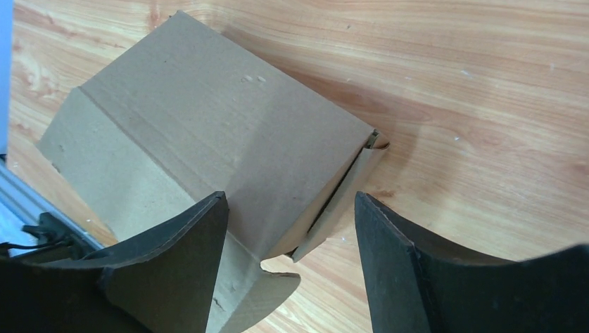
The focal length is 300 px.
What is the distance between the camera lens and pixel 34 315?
0.04 m

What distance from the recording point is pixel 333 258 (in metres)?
0.24

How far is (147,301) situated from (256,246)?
7.4cm

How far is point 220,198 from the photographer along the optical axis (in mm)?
135

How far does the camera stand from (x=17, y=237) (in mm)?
487

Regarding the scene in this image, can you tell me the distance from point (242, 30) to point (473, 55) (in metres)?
0.18

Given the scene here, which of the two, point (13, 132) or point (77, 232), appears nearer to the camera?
point (77, 232)

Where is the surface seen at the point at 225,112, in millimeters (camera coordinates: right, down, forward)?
(-40, -31, 174)

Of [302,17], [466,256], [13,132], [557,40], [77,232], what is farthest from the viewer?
[13,132]

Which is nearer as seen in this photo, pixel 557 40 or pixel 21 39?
pixel 557 40

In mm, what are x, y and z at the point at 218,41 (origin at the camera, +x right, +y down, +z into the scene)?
(-51, -84, 200)

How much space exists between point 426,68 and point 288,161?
0.375 ft

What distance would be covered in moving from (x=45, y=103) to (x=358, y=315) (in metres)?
0.50

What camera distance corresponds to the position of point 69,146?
7.40 inches

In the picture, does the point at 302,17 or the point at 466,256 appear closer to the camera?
the point at 466,256

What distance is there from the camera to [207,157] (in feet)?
0.53

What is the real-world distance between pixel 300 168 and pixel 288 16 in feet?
0.48

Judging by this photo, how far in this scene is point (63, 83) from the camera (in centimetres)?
39.9

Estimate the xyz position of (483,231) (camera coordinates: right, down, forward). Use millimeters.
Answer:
(118, 41, 189)

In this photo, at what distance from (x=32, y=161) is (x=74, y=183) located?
391mm

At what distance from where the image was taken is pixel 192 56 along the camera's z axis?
0.20 metres

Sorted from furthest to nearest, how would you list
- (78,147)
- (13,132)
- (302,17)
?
(13,132), (302,17), (78,147)

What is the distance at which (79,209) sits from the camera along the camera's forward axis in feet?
1.34
